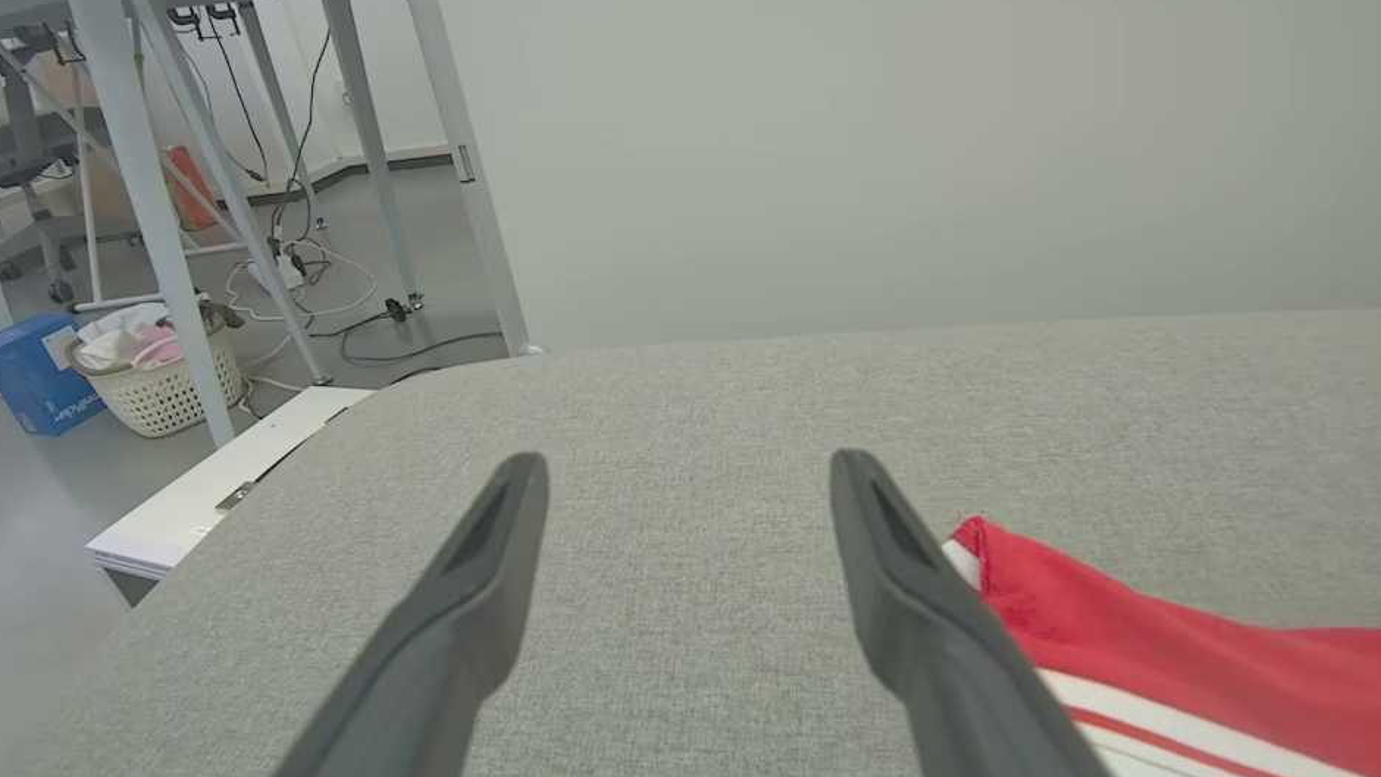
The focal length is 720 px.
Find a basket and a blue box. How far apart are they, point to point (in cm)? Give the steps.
Basket: pixel (153, 401), depth: about 128.6 cm
Blue box: pixel (49, 394), depth: about 140.2 cm
Offset in the image plane: about 30.5 cm
Depth offset = 140.2 - 128.6 = 11.6 cm
Straight-line distance = sqrt(offset in the image plane^2 + depth offset^2) = sqrt(30.5^2 + 11.6^2) = 32.6 cm
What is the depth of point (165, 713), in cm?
27.6
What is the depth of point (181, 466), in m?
1.249
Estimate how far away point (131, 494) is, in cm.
120.8
